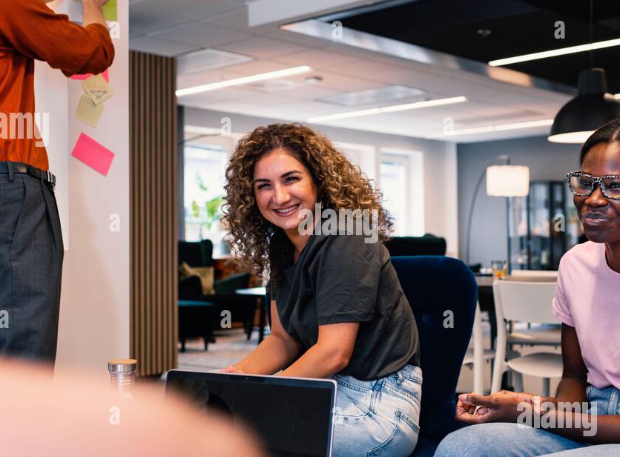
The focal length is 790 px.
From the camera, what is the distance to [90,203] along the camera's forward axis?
2417 millimetres

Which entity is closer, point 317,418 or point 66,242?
point 317,418

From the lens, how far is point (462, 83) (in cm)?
860

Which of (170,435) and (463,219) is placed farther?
(463,219)

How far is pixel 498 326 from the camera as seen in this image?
14.2 feet

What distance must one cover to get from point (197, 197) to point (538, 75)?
4.70 meters

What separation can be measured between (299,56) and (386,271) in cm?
560

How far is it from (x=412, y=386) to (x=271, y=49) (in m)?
5.54

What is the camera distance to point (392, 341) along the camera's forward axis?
1.80 m

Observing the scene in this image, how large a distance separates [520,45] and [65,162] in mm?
5782

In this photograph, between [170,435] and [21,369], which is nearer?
[170,435]

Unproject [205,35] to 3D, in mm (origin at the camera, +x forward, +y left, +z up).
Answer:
(6695, 872, 1601)

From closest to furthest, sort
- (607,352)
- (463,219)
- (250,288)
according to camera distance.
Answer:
(607,352) → (250,288) → (463,219)

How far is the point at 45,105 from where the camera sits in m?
2.31

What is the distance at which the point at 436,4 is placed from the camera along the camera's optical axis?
5932 millimetres

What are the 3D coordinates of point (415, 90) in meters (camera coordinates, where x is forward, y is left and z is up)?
(9.04, -1.21, 1.57)

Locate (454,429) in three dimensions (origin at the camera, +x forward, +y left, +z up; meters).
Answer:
(2.10, -0.39, -0.54)

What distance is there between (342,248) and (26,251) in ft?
2.46

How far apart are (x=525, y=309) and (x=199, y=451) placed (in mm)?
3254

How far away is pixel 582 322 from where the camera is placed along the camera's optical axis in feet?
5.54

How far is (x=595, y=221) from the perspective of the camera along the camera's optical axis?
1.60m

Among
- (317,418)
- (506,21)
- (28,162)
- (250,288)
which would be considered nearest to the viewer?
(317,418)

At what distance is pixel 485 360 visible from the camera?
556 cm
